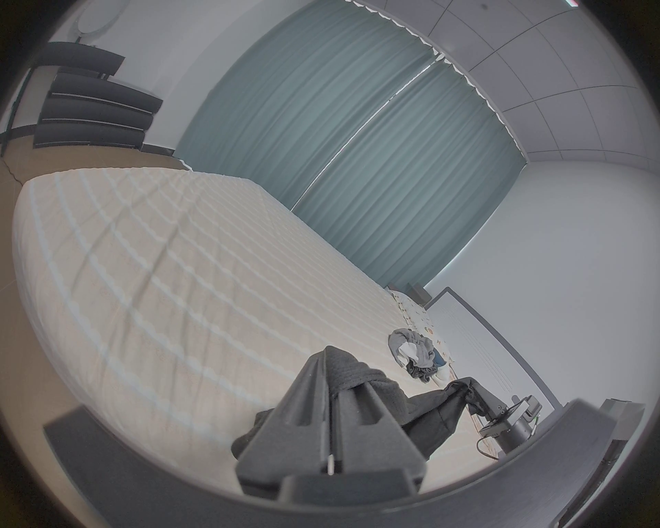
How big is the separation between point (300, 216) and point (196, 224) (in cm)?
137.2

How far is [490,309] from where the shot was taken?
42.48 inches

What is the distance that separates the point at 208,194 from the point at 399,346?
3.292 feet

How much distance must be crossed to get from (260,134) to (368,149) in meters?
1.071

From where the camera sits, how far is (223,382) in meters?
0.212

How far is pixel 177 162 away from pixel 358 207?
212.8 centimetres

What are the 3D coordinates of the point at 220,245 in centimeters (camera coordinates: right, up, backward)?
(-30.0, 5.0, -44.6)

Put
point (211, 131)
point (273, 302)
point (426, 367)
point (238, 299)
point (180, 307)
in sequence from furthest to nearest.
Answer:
point (211, 131), point (426, 367), point (273, 302), point (238, 299), point (180, 307)

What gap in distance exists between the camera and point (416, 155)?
1480mm

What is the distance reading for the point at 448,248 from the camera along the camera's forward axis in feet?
5.899

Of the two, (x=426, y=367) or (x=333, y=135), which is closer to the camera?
(x=426, y=367)

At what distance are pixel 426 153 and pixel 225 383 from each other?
2107 millimetres

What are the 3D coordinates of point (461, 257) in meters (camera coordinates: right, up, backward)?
(1.467, 0.067, -1.710)

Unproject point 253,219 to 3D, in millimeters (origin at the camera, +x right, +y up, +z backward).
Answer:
(-334, 194, -735)

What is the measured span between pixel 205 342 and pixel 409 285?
2.078 meters

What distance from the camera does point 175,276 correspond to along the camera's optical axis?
0.276 meters

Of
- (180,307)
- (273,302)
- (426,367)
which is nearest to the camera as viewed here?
(180,307)

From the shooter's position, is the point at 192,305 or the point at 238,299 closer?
the point at 192,305

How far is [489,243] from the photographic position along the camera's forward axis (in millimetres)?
1455

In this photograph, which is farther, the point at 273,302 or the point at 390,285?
the point at 390,285

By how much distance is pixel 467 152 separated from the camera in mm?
1412

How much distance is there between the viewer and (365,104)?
1.332 metres

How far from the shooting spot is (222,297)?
334mm
